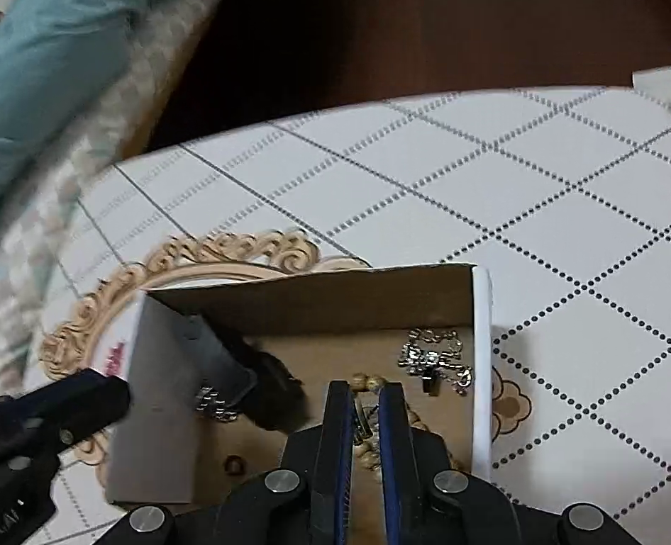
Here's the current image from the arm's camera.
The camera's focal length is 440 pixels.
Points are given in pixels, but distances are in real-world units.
Input: Straight-line distance, the point at (26, 397) to the point at (165, 4)?
Output: 754 millimetres
Input: What's the camera's distance to the point at (221, 295)?
Output: 221 millimetres
Input: is the point at (360, 67) closer than 1600 millimetres to the camera
Output: yep
Input: how far away is the point at (560, 283) from the camera in this shot
Output: 221 millimetres
Input: Estimate the true distance between the point at (221, 295) and the point at (560, 283).
Output: 184 millimetres
